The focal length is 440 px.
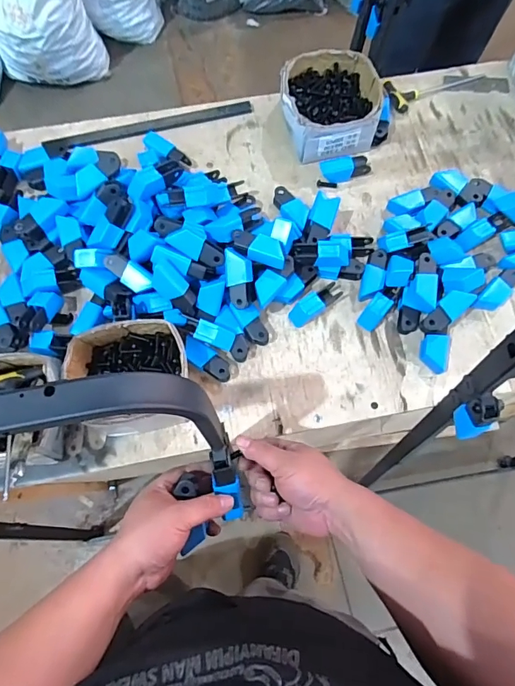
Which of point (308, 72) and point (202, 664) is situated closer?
point (202, 664)

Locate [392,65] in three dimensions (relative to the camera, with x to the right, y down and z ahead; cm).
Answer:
(39.2, -80.7, 127.0)

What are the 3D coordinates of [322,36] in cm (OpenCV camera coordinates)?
(31.3, -146.9, 209.3)

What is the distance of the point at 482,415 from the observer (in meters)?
0.506

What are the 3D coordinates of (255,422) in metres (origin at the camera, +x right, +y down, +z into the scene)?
(-0.002, 0.115, 0.628)

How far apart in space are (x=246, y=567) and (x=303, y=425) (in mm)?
832

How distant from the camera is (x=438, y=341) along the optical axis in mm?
643

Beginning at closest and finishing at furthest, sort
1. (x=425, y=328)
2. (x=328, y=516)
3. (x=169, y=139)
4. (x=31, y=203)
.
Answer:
1. (x=328, y=516)
2. (x=425, y=328)
3. (x=31, y=203)
4. (x=169, y=139)

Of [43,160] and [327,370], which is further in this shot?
[43,160]

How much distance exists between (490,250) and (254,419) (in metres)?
0.486

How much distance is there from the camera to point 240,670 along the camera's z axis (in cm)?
28.3

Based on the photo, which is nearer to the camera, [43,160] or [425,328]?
[425,328]

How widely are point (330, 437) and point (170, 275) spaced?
2.383ft

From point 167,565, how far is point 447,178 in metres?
0.724

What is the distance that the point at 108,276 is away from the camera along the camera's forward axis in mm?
635

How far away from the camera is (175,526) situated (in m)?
0.433

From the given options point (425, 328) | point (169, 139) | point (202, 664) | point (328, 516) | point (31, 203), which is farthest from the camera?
point (169, 139)

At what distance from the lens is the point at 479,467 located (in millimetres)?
1413

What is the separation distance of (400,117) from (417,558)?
772 mm

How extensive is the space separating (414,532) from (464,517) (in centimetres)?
106.9

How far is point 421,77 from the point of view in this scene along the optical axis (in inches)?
35.27

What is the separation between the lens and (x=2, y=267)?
0.709 m

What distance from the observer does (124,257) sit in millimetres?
636
